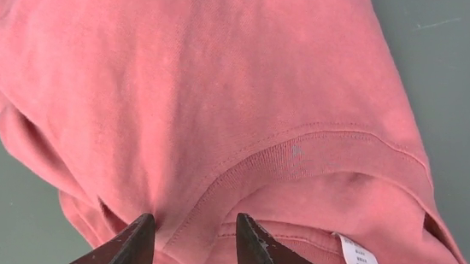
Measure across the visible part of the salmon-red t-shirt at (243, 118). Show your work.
True span: about 18.4 cm
Edges: (56, 187), (393, 63)
Span in the image = sqrt((393 - 56)^2 + (187 - 63)^2) = 359 px
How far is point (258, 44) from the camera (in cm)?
15.1
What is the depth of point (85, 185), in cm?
16.2
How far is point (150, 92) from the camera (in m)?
0.146
